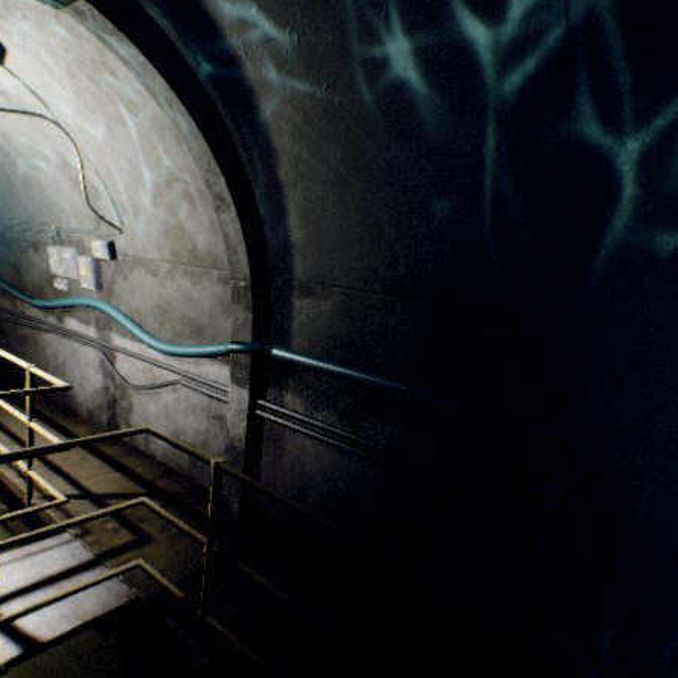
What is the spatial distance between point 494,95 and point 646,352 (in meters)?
1.50

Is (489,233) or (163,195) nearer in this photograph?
(489,233)

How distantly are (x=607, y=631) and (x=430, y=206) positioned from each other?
104 inches

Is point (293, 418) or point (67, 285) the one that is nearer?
point (293, 418)

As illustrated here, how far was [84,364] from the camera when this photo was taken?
6.36 m

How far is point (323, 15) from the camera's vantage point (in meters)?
2.49

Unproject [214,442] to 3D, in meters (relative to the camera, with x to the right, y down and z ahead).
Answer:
(-1.28, 1.06, 4.83)

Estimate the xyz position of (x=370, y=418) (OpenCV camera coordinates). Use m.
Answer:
(0.23, 0.61, 3.70)

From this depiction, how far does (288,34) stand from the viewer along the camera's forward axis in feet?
8.75

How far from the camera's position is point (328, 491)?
399 cm

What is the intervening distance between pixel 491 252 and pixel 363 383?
1.25 m

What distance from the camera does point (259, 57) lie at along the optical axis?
2.89m

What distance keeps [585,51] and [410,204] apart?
1.18 metres

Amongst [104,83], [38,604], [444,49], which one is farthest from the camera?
[104,83]

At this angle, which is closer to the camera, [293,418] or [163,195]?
[293,418]

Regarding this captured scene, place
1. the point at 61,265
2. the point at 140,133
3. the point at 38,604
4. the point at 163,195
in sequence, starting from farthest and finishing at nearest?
the point at 61,265, the point at 163,195, the point at 140,133, the point at 38,604

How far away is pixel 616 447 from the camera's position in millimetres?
2602

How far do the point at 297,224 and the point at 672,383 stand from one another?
2554 millimetres

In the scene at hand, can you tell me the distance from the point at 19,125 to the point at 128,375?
9.47 ft

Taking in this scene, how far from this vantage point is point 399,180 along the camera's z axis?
9.93ft

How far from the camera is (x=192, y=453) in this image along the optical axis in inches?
109

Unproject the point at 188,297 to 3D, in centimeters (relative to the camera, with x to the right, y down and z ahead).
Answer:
(-155, -40, 488)

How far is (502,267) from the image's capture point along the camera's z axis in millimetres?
2922
